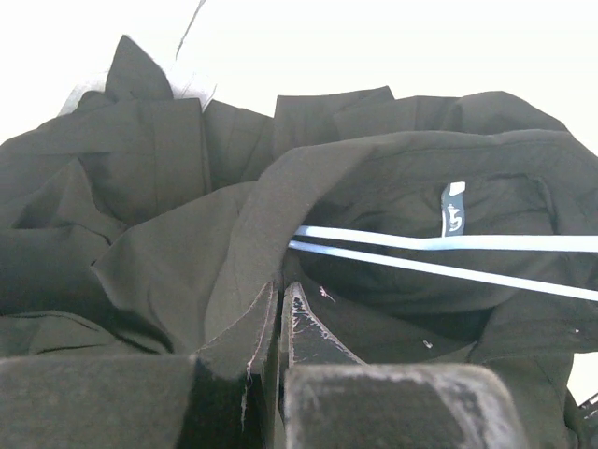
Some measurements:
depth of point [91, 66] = 14 in
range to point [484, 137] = 9 in
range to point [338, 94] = 12 in
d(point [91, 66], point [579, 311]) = 19 in
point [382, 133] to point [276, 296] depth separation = 7 in
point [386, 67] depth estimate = 12 in
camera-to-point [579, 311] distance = 11 in
